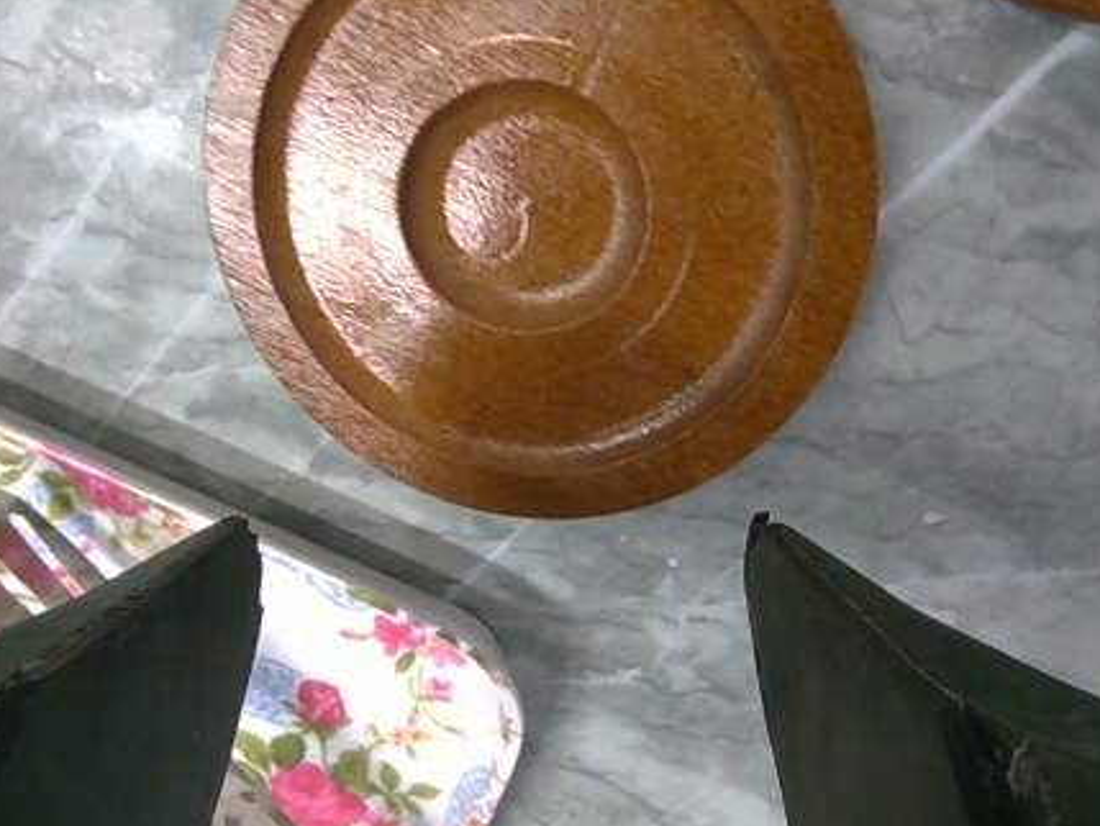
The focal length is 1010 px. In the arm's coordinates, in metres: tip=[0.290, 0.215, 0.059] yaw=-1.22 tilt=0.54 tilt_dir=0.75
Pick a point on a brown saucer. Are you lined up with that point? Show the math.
Brown saucer: pixel (544, 155)
Where the gripper would land: (551, 455)
Offset right in the picture ≈ -0.002 m
Offset up in the picture ≈ 0.051 m
Picture right, in the arm's axes = (cos(yaw), sin(yaw)) = (cos(-1.22), sin(-1.22)) = (0.344, -0.939)
Picture up, in the arm's axes = (-sin(yaw), cos(yaw)) = (0.939, 0.344)
Move = offset right · picture right + offset up · picture up = -0.002 · (0.344, -0.939) + 0.051 · (0.939, 0.344) = (0.047, 0.019) m
Target = tip + move = (0.290, 0.215) + (0.047, 0.019) = (0.337, 0.234) m
Distance to move = √(0.047² + 0.019²) = 0.051 m
Lined up (within 0.02 m)? 0.051 ≥ 0.02, so no
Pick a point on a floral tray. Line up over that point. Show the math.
Floral tray: pixel (383, 719)
Where the gripper would land: (551, 455)
Offset right in the picture ≈ -0.040 m
Offset up in the picture ≈ -0.072 m
Picture right, in the arm's axes = (cos(yaw), sin(yaw)) = (cos(-1.22), sin(-1.22)) = (0.344, -0.939)
Picture up, in the arm's axes = (-sin(yaw), cos(yaw)) = (0.939, 0.344)
Move = offset right · picture right + offset up · picture up = -0.040 · (0.344, -0.939) + (-0.072) · (0.939, 0.344) = (-0.081, 0.013) m
Target = tip + move = (0.290, 0.215) + (-0.081, 0.013) = (0.209, 0.228) m
Distance to move = √((-0.081)² + 0.013²) = 0.082 m
Lined up to begin with (within 0.02 m)? 0.082 ≥ 0.02, so no
